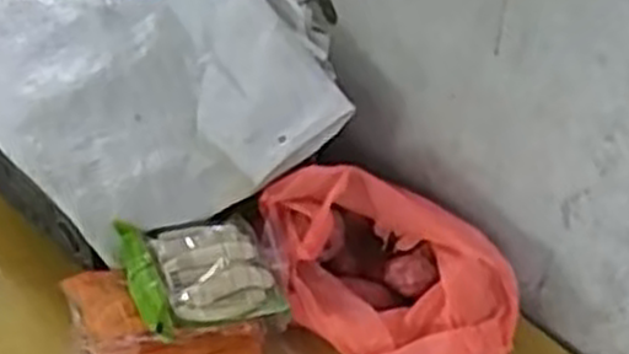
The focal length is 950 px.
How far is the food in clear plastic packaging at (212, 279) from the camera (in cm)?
78.7
